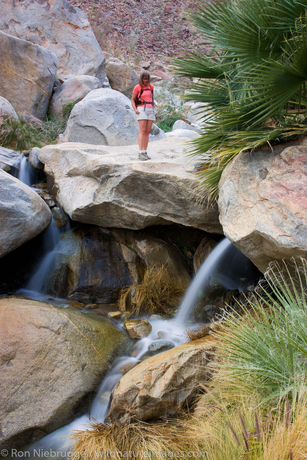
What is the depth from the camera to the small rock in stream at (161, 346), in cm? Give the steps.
Edges: (148, 349), (173, 342)
Real size across the line of sight ≈ 31.8 cm
Size in the image = √((173 - 148)² + (349 - 342)²) = 26 px
Focal length ≈ 320 px
Distance = focal length × real size / size in the image = 320 × 31.8 / 26 = 391.4 cm
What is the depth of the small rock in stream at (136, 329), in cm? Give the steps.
Edges: (123, 328), (152, 328)
Real size across the line of sight ≈ 38.6 cm
Size in the image = 152 - 123 = 29 px
Distance = focal length × real size / size in the image = 320 × 38.6 / 29 = 425.9 cm
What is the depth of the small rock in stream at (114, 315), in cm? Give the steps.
Edges: (107, 315), (121, 313)
Real size across the line of sight ≈ 20.9 cm
Size in the image = √((121 - 107)² + (315 - 313)²) = 14 px
Distance = focal length × real size / size in the image = 320 × 20.9 / 14 = 477.7 cm
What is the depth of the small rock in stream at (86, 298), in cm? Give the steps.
Edges: (78, 297), (93, 302)
Real size across the line of sight ≈ 25.8 cm
Size in the image = √((93 - 78)² + (302 - 297)²) = 16 px
Distance = focal length × real size / size in the image = 320 × 25.8 / 16 = 516.0 cm
